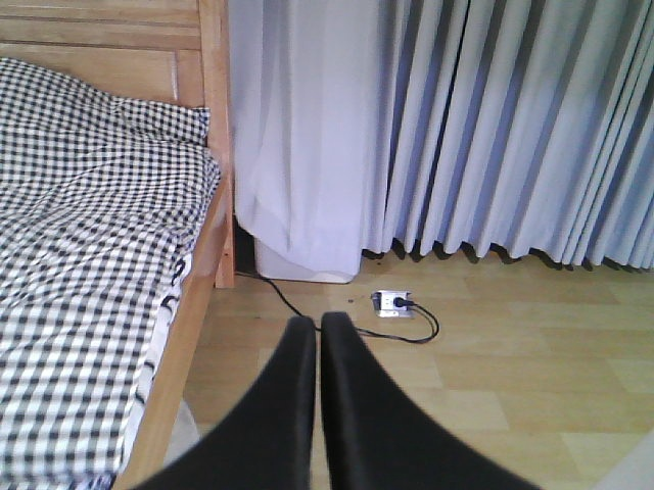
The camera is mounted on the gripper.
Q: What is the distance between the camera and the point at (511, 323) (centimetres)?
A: 159.0 cm, roughly.
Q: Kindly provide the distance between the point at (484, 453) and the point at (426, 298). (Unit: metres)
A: Approximately 0.566 m.
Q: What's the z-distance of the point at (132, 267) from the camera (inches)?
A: The camera is 30.3 in from the point at (132, 267).
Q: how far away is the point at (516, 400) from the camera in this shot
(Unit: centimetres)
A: 132.2 cm, roughly.
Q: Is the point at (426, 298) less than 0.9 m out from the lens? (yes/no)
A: no
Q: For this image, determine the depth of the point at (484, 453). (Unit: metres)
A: Roughly 1.181 m from the viewpoint.
